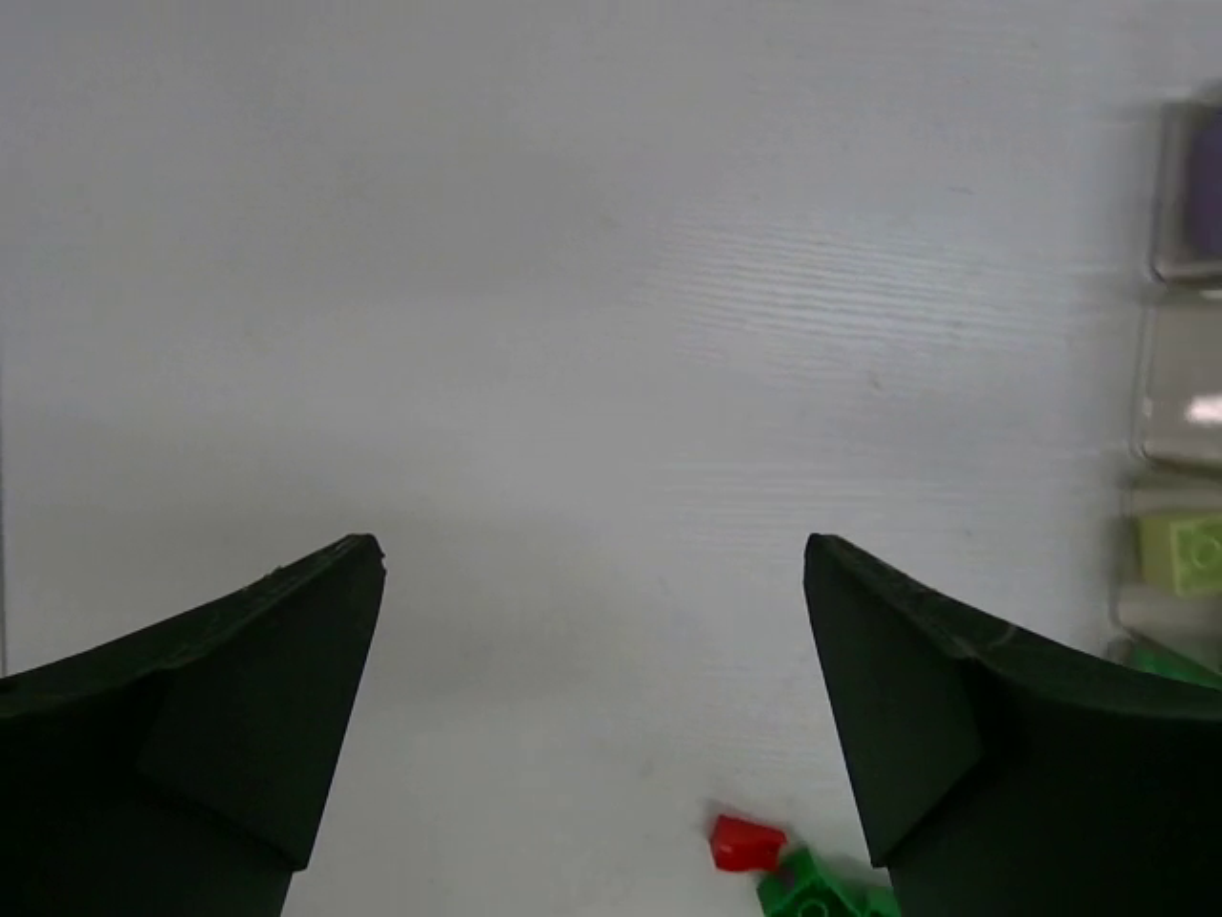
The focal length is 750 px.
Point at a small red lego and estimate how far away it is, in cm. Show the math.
Pixel: (745, 845)
Endpoints: (710, 838), (778, 856)
Size in pixels = sqrt((778 - 710)^2 + (856 - 838)^2) = 70 px
Physical size: about 3.2 cm
Distance = focal length * physical size / size in pixels = 750 * 3.2 / 70 = 34.3 cm
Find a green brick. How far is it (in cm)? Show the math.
Pixel: (1180, 543)
Endpoints: (1179, 512), (1179, 595)
Size in pixels = 595 - 512 = 83 px
Physical size: about 3.5 cm
Distance = focal length * physical size / size in pixels = 750 * 3.5 / 83 = 31.6 cm
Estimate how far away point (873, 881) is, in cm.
35.1
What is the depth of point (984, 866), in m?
0.077
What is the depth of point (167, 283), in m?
0.308
